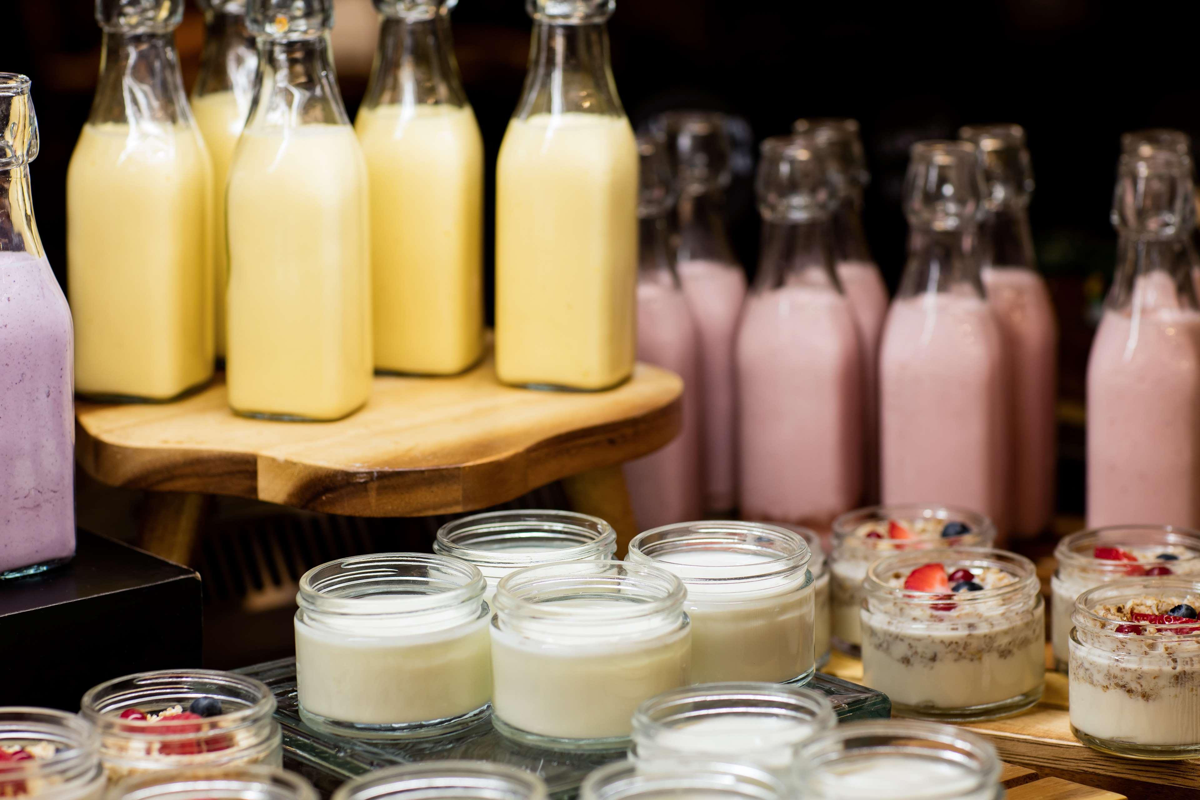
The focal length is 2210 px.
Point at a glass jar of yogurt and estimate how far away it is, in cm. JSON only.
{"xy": [586, 650], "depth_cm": 77.5}
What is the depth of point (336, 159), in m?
0.925
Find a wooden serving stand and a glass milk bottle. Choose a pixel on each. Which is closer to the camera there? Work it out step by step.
Wooden serving stand: at (383, 450), depth ≈ 90.3 cm
Glass milk bottle: at (1020, 319), depth ≈ 113.2 cm
Compare the depths: 90.3 < 113.2
Closer: wooden serving stand
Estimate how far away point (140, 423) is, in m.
0.942
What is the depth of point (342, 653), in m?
0.802
